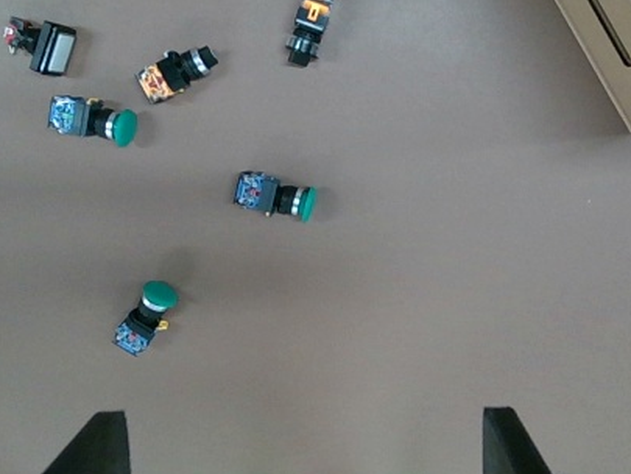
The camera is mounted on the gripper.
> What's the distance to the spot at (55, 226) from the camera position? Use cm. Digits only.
65.9
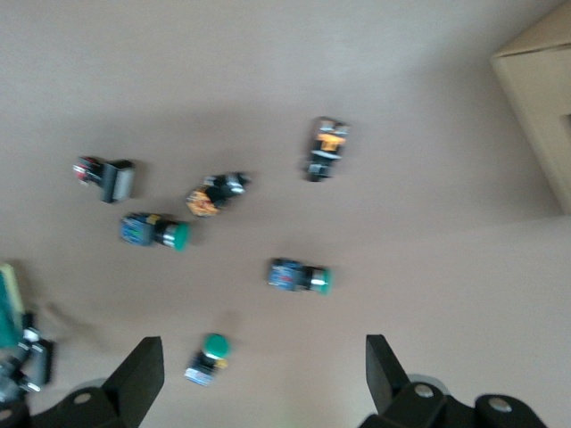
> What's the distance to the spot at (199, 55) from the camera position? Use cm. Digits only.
38.7
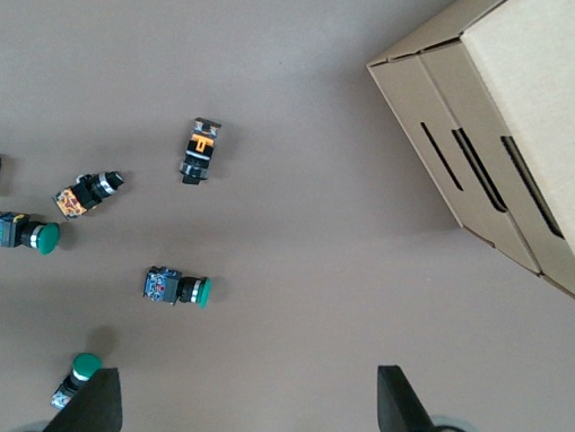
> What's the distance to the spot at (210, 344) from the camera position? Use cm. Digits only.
58.7
